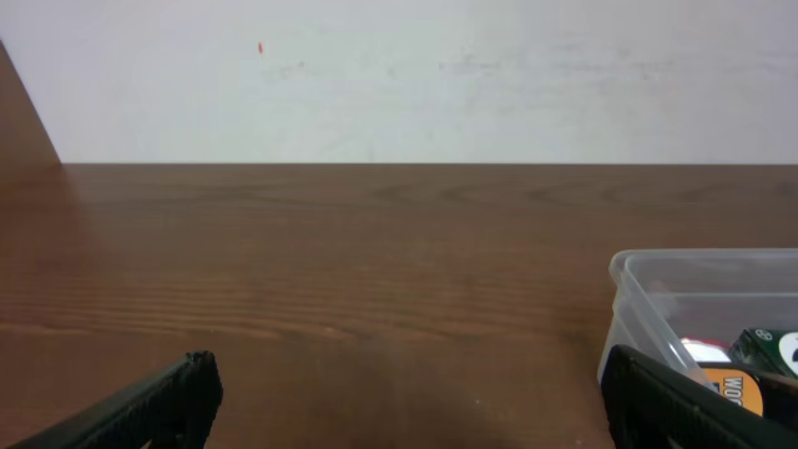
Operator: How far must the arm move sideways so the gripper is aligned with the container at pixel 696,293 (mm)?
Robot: For the container at pixel 696,293: 195 millimeters right.
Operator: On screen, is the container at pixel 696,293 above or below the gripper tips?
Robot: The container at pixel 696,293 appears above the gripper tips in the shot.
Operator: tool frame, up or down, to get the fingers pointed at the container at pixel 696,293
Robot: It's down.
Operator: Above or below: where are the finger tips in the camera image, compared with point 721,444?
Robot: The finger tips appear above point 721,444 in the camera image.
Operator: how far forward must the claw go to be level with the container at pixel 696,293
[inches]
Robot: Something like 5.8 inches.
